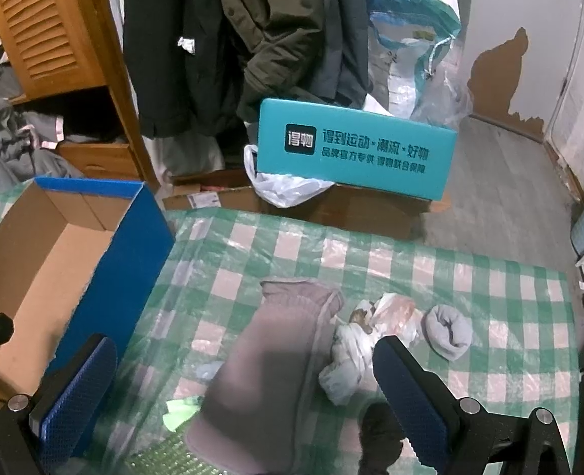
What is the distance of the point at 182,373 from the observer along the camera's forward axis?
0.291 m

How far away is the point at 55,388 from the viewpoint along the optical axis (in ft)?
0.192

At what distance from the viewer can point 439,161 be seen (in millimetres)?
495

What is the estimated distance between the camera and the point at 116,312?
0.919ft

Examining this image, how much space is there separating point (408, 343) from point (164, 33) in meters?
0.630

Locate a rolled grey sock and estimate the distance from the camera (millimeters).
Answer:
(449, 331), 307 millimeters

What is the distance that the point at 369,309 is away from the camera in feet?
1.112

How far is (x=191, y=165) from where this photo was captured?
0.841m

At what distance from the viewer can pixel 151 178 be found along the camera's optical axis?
0.921 meters

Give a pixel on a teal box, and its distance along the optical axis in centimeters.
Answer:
(358, 156), 51.3 centimeters

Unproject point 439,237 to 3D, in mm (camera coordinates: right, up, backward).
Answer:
(460, 3, -889)

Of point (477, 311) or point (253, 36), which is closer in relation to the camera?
point (477, 311)

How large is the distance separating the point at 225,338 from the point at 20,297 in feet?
1.085

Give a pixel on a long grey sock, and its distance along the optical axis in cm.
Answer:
(267, 379), 26.7 cm

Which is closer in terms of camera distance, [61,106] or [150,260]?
[150,260]

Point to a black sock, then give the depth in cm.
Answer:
(378, 444), 24.8 cm

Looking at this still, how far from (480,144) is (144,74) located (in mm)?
1379

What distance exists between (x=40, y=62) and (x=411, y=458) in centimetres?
114.7

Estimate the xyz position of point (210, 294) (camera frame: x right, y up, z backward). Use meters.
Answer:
(-0.094, -0.066, -0.349)

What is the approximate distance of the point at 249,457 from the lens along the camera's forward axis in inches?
9.35

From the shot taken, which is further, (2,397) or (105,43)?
(105,43)

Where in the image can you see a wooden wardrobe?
(20,15)
